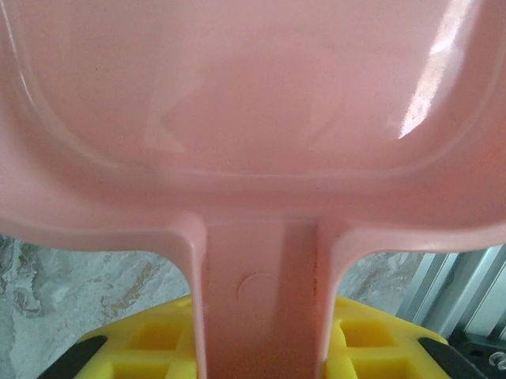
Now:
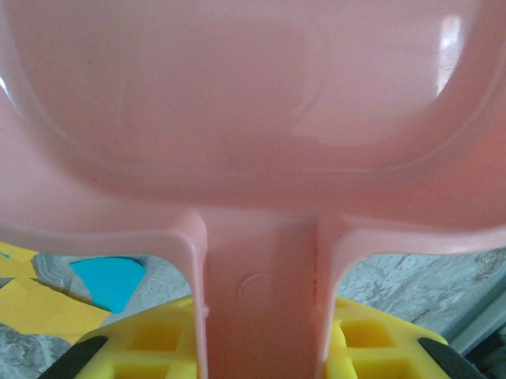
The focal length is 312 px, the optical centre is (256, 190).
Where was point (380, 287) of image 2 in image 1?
hidden
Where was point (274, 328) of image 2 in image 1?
moved
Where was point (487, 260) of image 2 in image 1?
hidden
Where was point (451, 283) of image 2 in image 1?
hidden
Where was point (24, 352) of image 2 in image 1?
out of view
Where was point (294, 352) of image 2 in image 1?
moved
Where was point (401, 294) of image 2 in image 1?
hidden
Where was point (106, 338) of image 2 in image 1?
on the gripper
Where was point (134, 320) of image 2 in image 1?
on the gripper
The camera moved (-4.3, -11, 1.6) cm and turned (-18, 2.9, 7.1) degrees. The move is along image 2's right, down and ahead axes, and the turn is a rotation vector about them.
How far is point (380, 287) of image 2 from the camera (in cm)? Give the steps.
Same point in image 1: hidden, so can't triangulate
Estimated depth ≈ 19.1 cm
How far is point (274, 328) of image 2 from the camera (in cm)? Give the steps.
Same point in image 1: it moved, so can't triangulate
Estimated depth ≈ 6.0 cm
